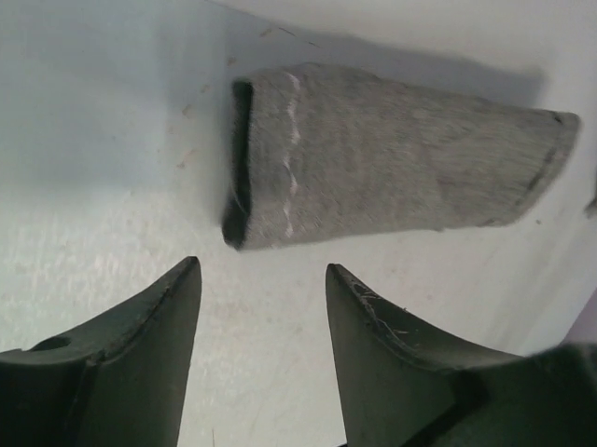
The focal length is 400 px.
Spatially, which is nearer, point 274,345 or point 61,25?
point 61,25

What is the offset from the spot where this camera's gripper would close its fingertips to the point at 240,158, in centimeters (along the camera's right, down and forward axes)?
(-1.2, -4.7, 2.7)

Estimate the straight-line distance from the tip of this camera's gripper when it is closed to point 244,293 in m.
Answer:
0.078

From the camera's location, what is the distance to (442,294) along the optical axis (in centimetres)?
36.9

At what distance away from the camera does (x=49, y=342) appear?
74mm

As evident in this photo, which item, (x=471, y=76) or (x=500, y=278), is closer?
(x=471, y=76)

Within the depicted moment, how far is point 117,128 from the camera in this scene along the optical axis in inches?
5.72

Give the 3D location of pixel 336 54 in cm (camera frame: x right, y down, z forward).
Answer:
(1.7, -8.0, 19.0)

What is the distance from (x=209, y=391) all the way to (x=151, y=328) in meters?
0.174

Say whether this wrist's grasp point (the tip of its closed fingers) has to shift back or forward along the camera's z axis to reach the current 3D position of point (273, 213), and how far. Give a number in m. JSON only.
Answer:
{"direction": "forward", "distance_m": 0.033}

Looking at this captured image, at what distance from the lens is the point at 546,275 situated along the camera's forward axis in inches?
20.25

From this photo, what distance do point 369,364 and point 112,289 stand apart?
5.03 inches

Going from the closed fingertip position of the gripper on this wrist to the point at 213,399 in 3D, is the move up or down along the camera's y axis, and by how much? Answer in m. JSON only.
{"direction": "down", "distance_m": 0.092}

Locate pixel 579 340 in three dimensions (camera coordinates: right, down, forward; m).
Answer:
(0.489, 0.205, 0.736)

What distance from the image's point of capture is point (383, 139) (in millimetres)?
196

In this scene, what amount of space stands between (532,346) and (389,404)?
0.659 m

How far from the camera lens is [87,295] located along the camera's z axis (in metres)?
0.166

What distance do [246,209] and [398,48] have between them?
11.7 centimetres

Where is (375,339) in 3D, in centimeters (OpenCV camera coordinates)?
(1.6, 2.5, 8.6)

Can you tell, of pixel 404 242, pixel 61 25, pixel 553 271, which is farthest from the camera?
pixel 553 271

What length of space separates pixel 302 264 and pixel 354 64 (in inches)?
4.46

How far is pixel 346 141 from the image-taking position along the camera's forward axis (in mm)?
183

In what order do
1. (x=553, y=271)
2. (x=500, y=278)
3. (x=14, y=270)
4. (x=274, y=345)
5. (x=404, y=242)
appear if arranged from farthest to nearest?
(x=553, y=271) > (x=500, y=278) > (x=404, y=242) > (x=274, y=345) > (x=14, y=270)

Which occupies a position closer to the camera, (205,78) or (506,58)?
(205,78)

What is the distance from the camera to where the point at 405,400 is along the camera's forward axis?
0.225 ft

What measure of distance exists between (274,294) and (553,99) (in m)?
0.275

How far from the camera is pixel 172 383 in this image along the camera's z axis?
0.108 metres
